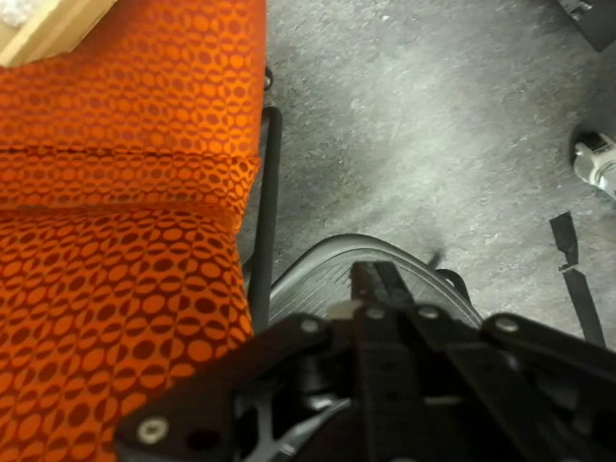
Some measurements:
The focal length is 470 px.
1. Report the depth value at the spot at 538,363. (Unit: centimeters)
11.2 cm
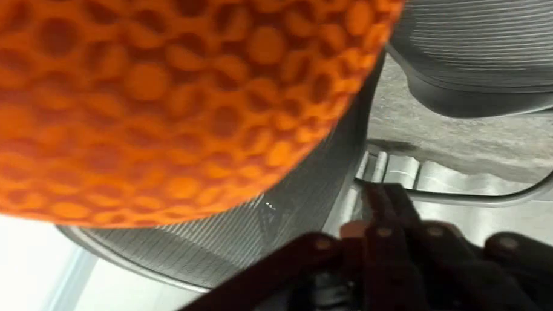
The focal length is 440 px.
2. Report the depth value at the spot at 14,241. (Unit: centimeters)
184.6 cm
